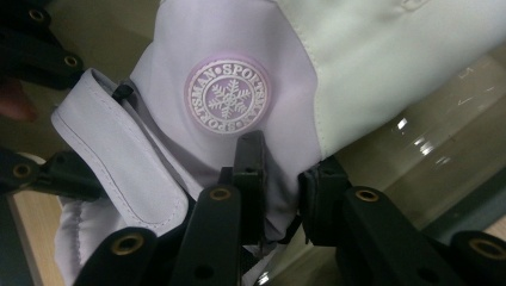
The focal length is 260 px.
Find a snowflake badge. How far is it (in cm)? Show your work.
Location: (227, 86)
Endpoints: (185, 95), (267, 95)
Apparent size = 267 - 185 = 82 px
Real size ≈ 2.6 cm
Distance from the camera = focal length × real size / apparent size = 260 × 2.6 / 82 = 8.2 cm
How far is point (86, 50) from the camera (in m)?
0.167
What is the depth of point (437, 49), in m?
0.069
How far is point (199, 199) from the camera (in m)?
0.067
